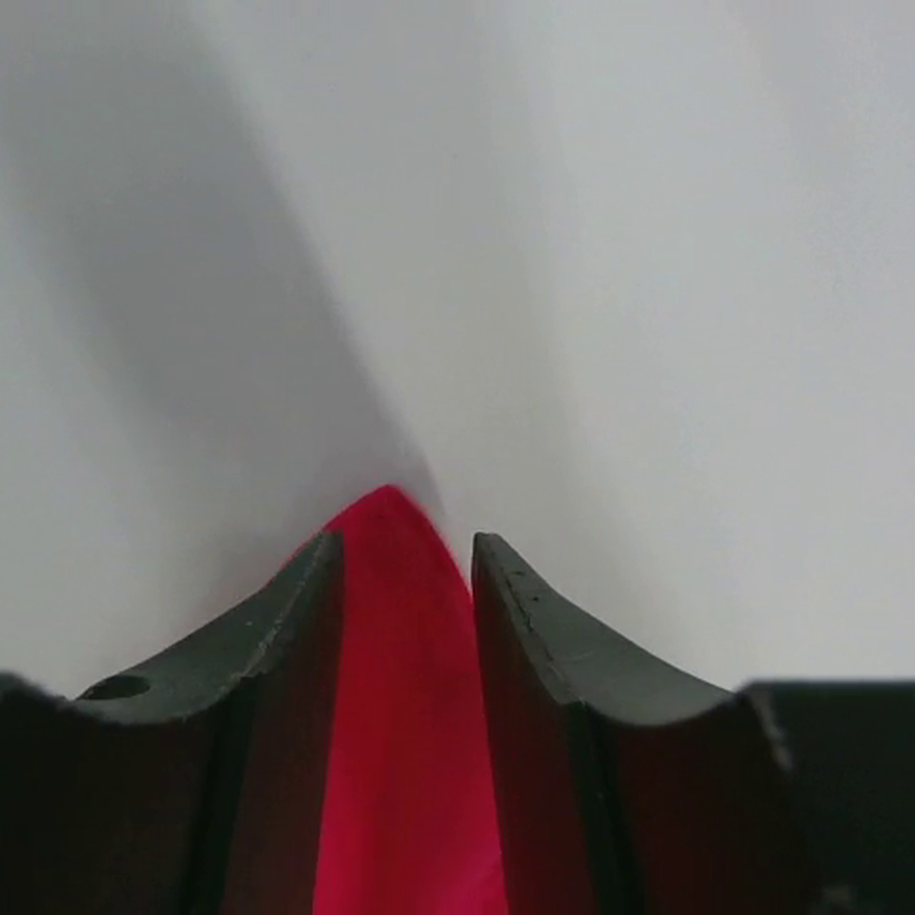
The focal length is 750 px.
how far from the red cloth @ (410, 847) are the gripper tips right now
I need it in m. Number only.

0.07

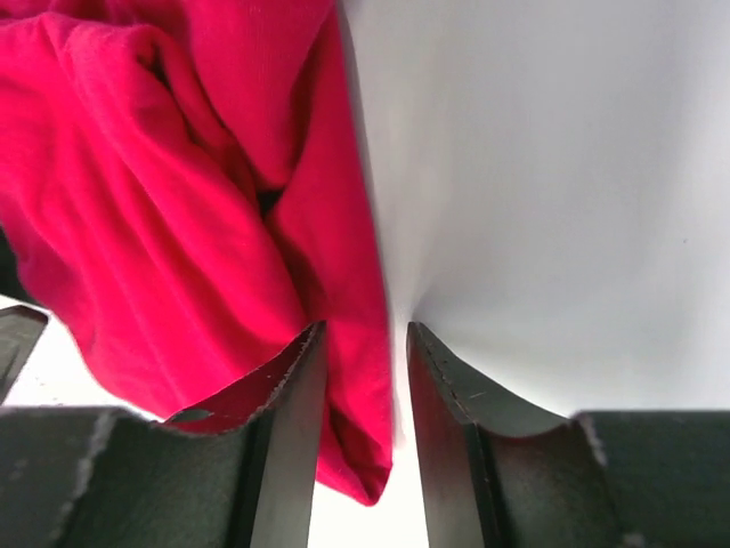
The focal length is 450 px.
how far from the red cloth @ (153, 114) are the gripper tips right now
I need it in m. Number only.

0.09

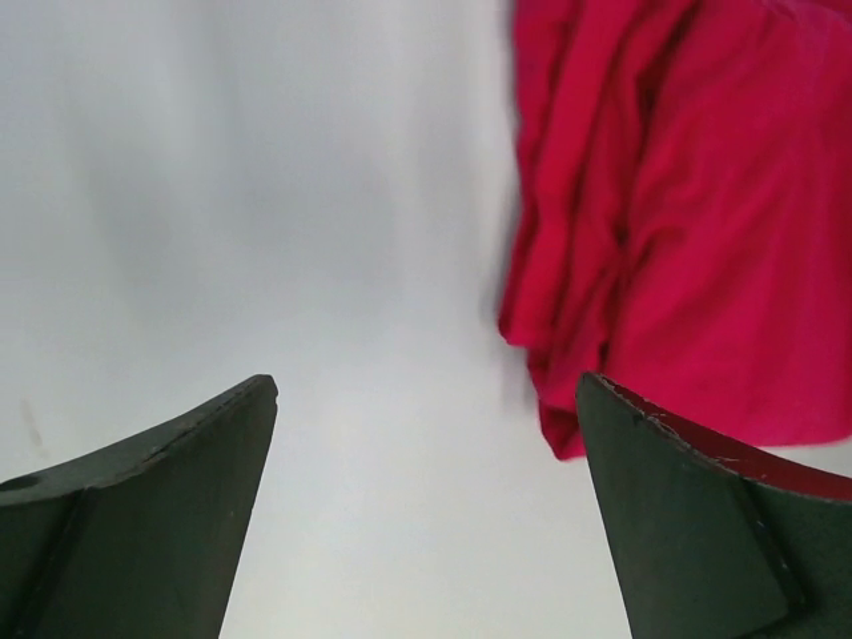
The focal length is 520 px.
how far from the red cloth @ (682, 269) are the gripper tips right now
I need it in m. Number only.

0.12

